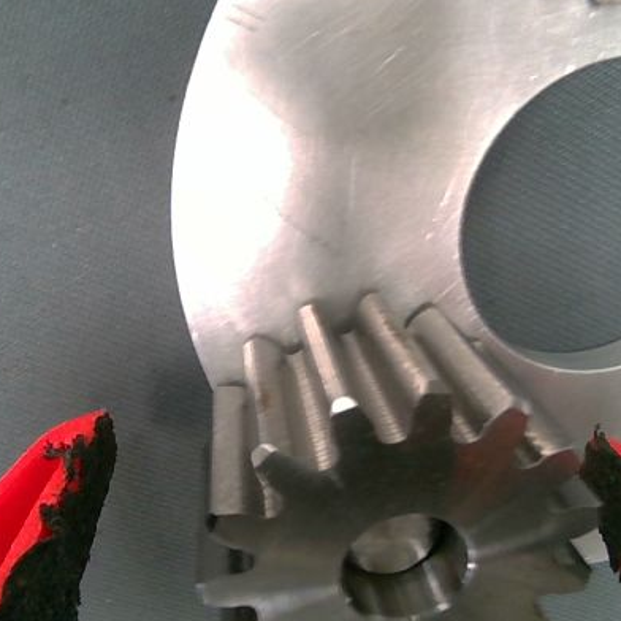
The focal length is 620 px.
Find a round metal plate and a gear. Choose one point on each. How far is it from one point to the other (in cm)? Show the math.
Round metal plate: at (377, 45), depth ≈ 8.6 cm
Gear: at (384, 536), depth ≈ 8.0 cm
Gap across the image ≈ 6.6 cm
Depth gap = 8.6 - 8.0 = 0.6 cm
Total distance = sqrt(gap across the image^2 + depth gap^2) = sqrt(6.6^2 + 0.6^2) = 6.6 cm
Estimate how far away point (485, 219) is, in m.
0.10
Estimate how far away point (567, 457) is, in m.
0.07
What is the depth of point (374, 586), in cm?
8.2
